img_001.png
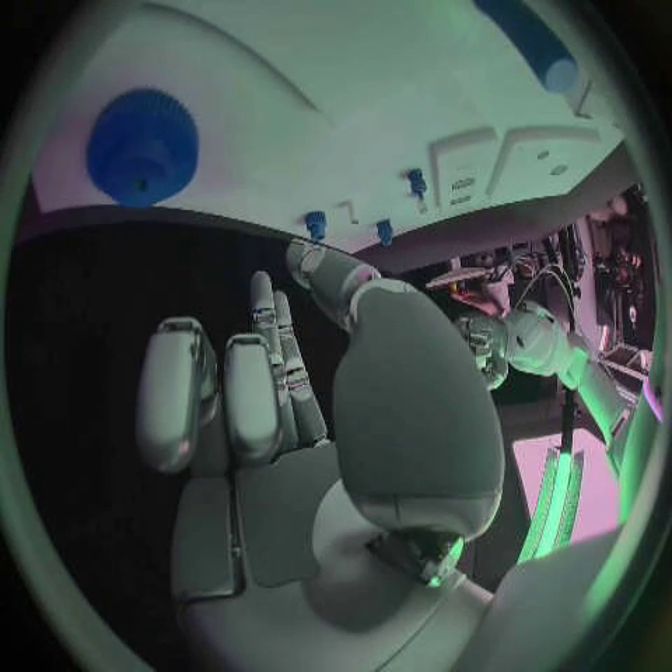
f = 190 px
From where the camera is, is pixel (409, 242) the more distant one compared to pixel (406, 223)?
yes

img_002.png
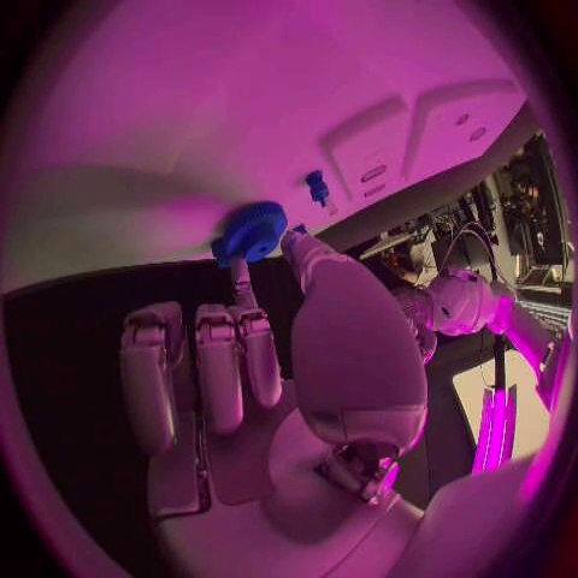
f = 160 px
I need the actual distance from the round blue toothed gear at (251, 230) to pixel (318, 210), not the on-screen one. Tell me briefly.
They're about 3.5 in apart.

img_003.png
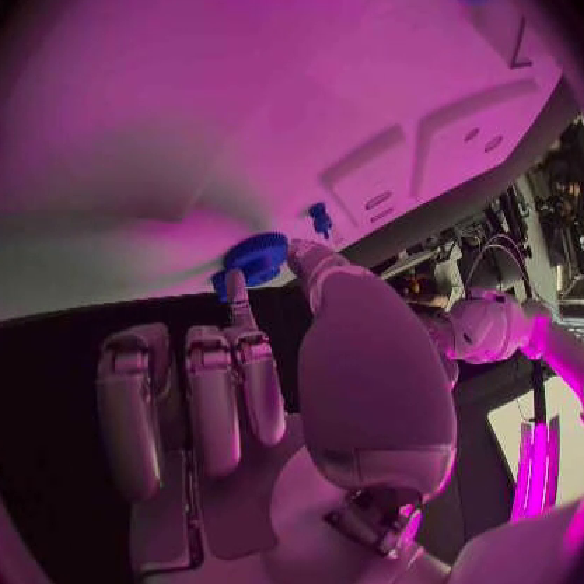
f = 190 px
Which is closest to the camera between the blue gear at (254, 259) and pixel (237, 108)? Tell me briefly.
pixel (237, 108)

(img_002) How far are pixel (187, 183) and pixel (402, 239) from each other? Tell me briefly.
65.3 in

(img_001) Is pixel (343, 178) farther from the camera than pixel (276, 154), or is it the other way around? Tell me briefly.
I think pixel (343, 178).

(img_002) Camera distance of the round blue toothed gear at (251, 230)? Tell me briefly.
About 5.1 in from the camera.

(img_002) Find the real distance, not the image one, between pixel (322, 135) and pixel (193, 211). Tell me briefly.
They're about 3.6 in apart.

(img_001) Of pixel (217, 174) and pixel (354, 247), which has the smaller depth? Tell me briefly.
Looks like pixel (217, 174).

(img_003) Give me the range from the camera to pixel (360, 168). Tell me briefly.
The camera is 3.9 in from pixel (360, 168).

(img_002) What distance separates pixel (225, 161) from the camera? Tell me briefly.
About 2.8 in from the camera.

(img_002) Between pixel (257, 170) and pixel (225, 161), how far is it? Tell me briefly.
0.8 in or so.

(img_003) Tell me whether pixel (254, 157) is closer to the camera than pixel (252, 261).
yes

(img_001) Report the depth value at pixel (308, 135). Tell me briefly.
Roughly 3.4 in from the viewpoint.

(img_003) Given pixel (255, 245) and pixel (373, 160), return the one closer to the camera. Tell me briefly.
Pixel (373, 160), it seems.

